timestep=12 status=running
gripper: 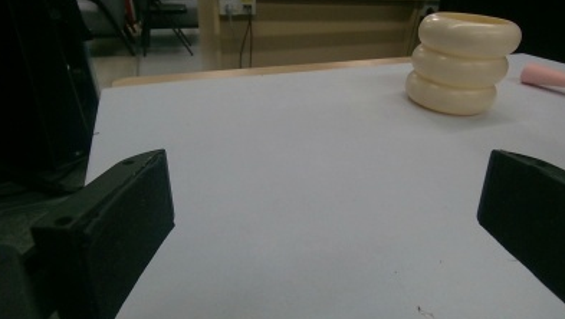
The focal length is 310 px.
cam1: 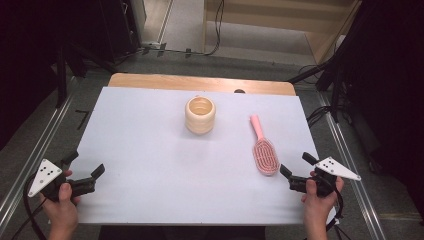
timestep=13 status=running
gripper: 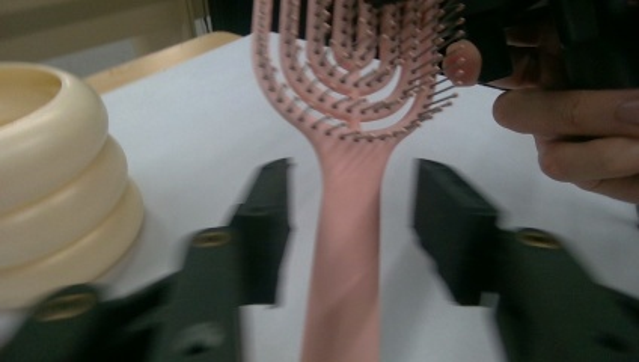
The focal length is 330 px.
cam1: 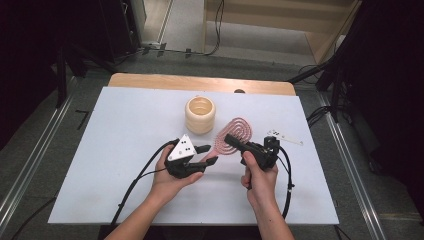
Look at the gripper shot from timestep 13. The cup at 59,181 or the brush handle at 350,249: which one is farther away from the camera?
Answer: The cup.
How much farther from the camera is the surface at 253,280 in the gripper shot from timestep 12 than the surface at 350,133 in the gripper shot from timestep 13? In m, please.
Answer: 0.061 m.
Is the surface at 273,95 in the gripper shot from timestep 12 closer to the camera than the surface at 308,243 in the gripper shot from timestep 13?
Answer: No.
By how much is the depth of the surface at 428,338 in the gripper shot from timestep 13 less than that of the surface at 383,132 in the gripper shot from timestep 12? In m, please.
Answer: 0.134 m.
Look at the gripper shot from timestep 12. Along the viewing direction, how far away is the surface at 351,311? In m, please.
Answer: 0.150 m.
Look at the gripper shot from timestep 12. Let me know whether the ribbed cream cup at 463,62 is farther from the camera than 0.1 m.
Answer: Yes.
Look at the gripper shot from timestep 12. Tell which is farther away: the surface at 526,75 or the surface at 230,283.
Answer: The surface at 526,75.
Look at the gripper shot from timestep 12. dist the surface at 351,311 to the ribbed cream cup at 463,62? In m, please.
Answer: 0.293 m.
